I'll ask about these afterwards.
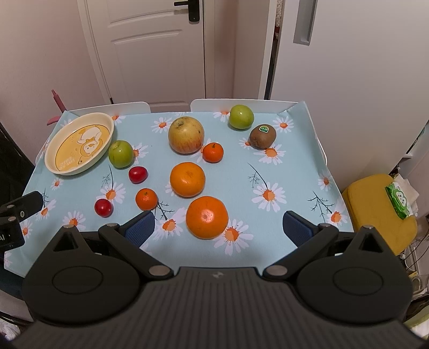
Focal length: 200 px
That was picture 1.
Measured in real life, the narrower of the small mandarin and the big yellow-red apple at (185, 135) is the small mandarin.
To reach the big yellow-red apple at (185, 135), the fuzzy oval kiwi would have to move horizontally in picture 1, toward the left.
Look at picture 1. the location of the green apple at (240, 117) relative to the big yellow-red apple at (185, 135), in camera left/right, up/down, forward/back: 108 mm to the right, 49 mm up and 54 mm forward
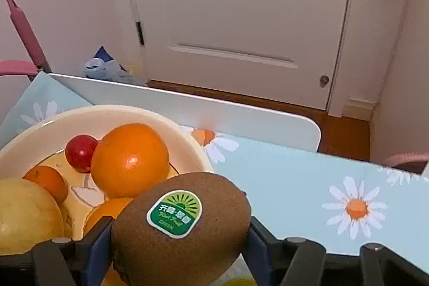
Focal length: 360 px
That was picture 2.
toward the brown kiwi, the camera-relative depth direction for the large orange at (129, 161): closer
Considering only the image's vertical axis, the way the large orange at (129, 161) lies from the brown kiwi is up.
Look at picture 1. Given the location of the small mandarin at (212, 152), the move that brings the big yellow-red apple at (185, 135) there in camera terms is 49 mm to the right, 30 mm down and 8 mm forward.
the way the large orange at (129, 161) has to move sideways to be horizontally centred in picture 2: right.
